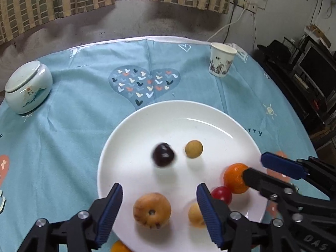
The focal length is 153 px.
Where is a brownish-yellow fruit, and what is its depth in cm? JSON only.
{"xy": [151, 210], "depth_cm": 16.3}
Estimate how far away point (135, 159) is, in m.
0.23
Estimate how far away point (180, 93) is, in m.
0.31
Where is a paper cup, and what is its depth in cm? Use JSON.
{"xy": [221, 60], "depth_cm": 31.9}
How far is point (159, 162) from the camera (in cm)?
20.6
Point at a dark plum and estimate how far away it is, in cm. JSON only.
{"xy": [163, 154], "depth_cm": 20.7}
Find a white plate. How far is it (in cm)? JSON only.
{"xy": [184, 122], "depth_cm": 25.8}
